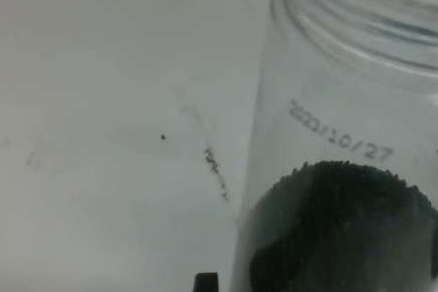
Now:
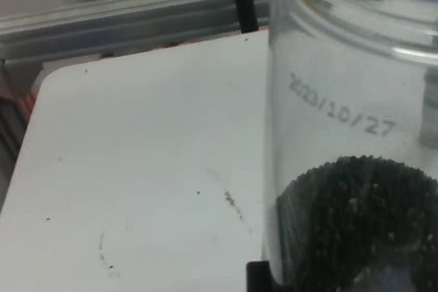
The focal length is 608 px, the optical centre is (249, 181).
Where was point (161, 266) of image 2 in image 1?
[74, 241]
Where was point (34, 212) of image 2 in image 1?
out of view
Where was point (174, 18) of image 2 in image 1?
out of view
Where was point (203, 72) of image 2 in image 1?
out of view
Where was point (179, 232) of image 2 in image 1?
[117, 191]
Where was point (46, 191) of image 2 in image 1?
out of view
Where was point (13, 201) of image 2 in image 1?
out of view
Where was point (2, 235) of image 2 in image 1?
out of view
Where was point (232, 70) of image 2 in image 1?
out of view
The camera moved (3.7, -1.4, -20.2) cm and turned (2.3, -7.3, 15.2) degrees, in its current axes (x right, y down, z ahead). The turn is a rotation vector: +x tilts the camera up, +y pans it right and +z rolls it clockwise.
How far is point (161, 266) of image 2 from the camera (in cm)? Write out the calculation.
In image 1: (74, 241)
Lens distortion: small
Corrected for the turn = (74, 241) rotated by (-2.3, 7.3, -15.2) degrees = (178, 297)
Shift in y = 297 - 266 = 31 px
Pixels from centre = 297 - 181 = 116 px
Depth = (focal length × move down - pixels from centre × move ahead) / shift = (608 × (-1.4) - 116 × (-20.2)) / 31 = (-851.2 - (-2343.2)) / 31 = 1492 / 31 = 48.1 cm
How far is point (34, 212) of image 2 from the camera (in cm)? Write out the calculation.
In image 1: out of view, so can't triangulate
Estimated depth ≈ 56.2 cm
